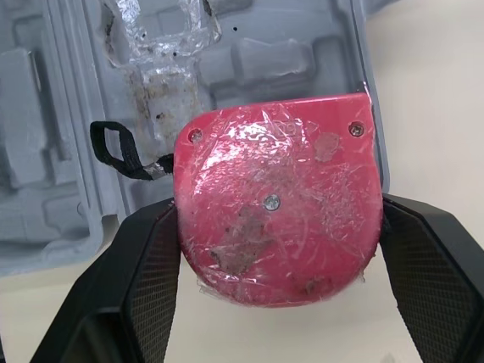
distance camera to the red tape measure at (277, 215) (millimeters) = 89
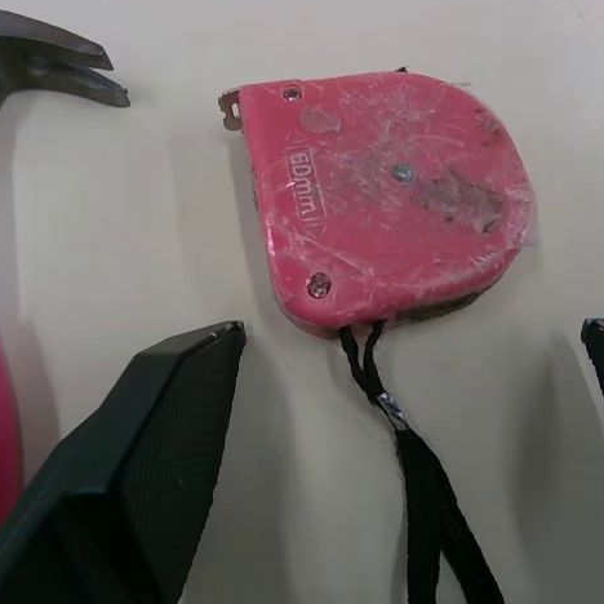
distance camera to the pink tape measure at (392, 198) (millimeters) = 100
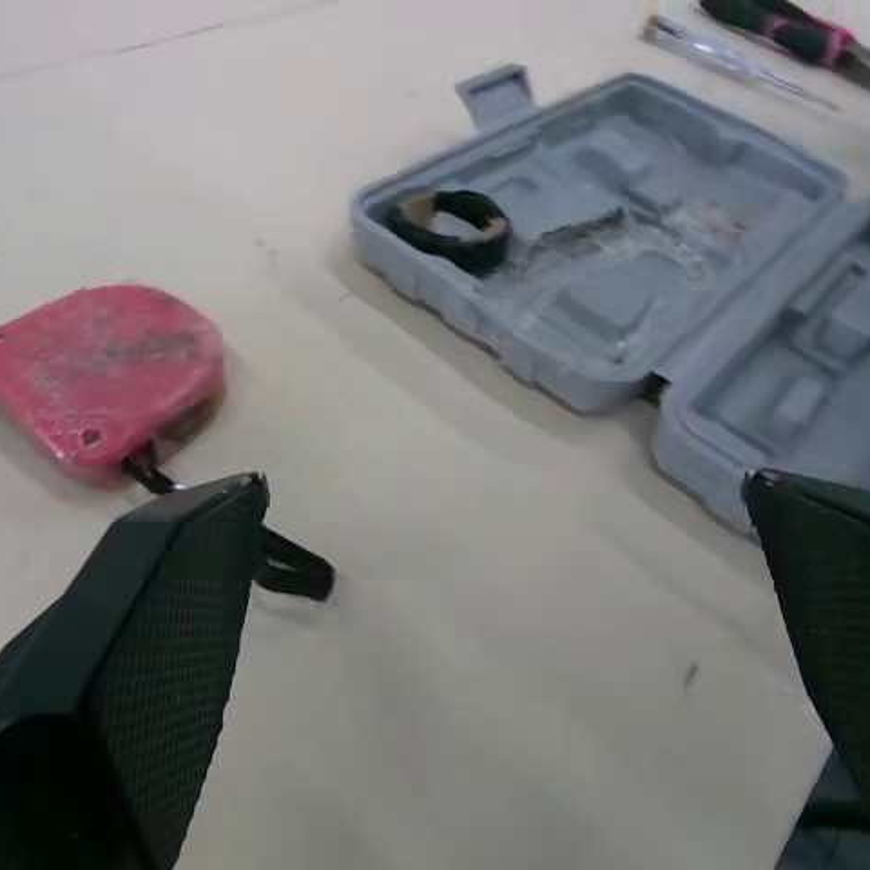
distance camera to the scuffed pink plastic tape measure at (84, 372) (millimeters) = 183
